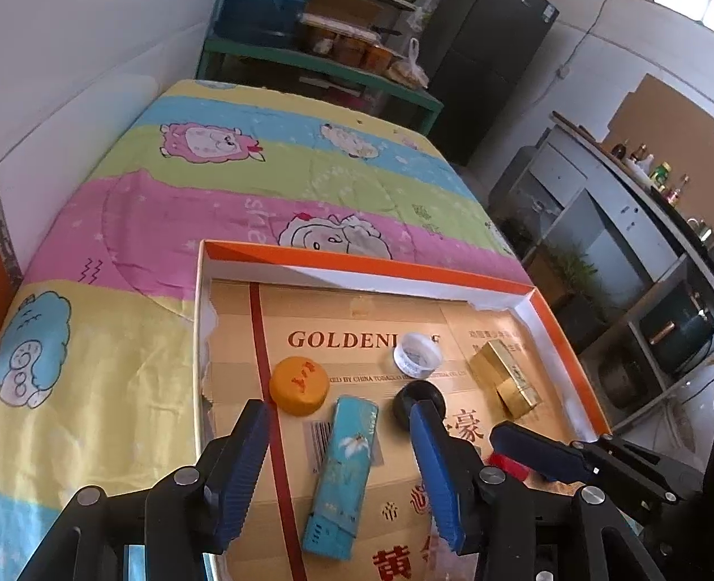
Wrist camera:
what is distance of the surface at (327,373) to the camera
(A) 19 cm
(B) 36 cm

A

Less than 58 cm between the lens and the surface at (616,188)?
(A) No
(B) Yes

A

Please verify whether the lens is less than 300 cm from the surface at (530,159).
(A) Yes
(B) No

A

